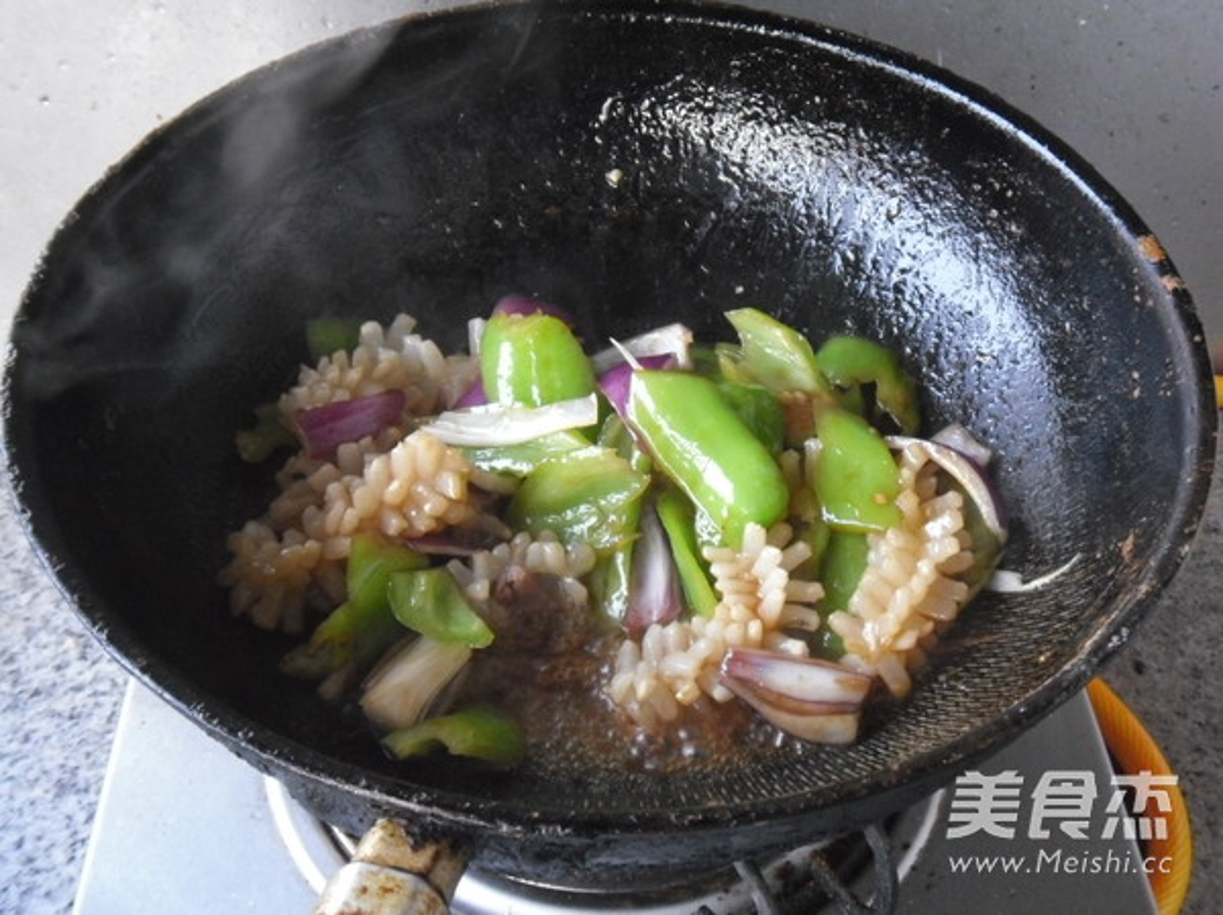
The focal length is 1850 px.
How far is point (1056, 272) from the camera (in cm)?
48.8
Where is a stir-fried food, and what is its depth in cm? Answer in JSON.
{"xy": [606, 524], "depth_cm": 48.5}
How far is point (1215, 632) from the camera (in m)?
0.599
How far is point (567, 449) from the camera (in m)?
0.493
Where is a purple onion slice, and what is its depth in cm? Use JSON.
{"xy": [653, 579], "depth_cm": 48.4}
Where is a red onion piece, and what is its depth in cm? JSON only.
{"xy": [798, 679], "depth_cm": 45.0}
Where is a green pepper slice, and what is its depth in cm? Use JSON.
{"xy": [708, 451], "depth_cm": 48.1}
